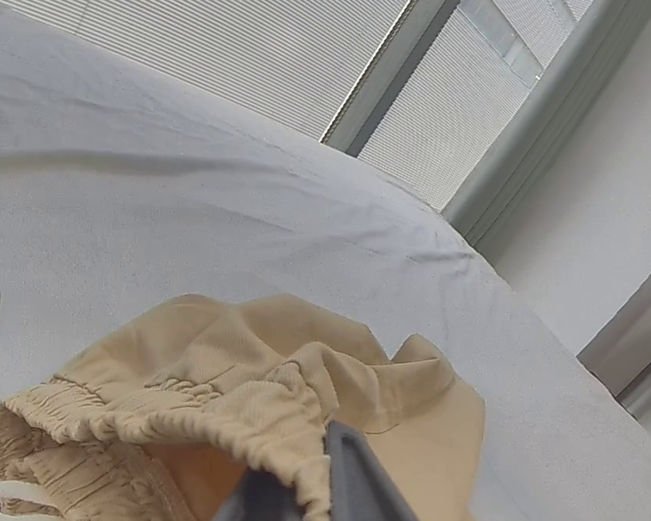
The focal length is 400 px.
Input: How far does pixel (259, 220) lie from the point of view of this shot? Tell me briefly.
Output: Looks like 61.0 centimetres.
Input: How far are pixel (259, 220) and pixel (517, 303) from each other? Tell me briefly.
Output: ~88.8 centimetres
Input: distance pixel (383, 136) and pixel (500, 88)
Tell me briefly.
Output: They're about 65.8 centimetres apart.
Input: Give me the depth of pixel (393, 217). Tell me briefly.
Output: Around 109.7 centimetres.
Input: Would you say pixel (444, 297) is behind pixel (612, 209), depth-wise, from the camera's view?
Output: Nope
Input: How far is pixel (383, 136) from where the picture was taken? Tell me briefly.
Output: 155.4 centimetres from the camera.
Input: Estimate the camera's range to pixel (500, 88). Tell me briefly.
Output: Around 167.2 centimetres.
